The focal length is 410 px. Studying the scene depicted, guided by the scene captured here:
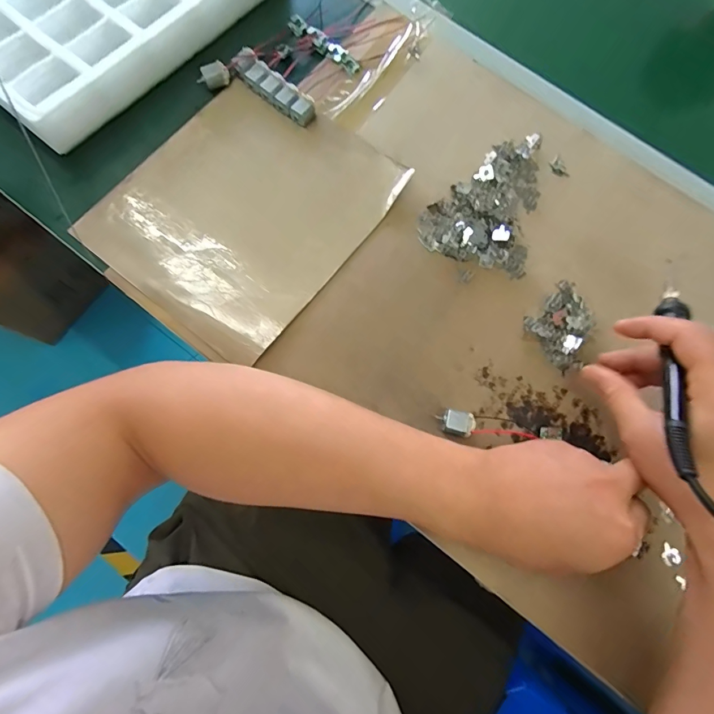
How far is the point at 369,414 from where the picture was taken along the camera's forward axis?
0.934ft

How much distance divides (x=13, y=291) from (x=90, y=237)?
0.85 m

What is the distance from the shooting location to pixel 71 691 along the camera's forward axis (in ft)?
0.65

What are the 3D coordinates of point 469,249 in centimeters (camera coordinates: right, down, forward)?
(10.2, -9.7, 36.5)

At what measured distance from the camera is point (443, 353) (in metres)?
0.35

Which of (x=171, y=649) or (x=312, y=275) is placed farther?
(x=312, y=275)

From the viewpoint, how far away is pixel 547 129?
406 millimetres

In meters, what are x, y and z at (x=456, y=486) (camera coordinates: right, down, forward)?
(0.063, 0.083, 0.259)

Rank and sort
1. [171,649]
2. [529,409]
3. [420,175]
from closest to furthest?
[171,649], [529,409], [420,175]

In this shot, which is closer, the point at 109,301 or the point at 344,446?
the point at 344,446

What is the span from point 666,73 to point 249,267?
1.17m

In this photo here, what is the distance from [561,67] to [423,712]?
5.256 ft

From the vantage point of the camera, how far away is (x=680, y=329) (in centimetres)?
26.0

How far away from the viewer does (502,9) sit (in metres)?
1.30

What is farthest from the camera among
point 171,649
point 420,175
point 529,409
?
point 420,175

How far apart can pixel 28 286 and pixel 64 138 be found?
2.687 feet

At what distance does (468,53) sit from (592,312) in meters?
0.30

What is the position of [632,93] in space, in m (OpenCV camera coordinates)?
(0.698, -0.666, 1.026)

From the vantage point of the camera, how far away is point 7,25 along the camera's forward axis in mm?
357

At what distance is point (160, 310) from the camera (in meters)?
0.35

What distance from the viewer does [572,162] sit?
0.40 metres

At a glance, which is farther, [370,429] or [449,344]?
[449,344]

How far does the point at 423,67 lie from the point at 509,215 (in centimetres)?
18.5
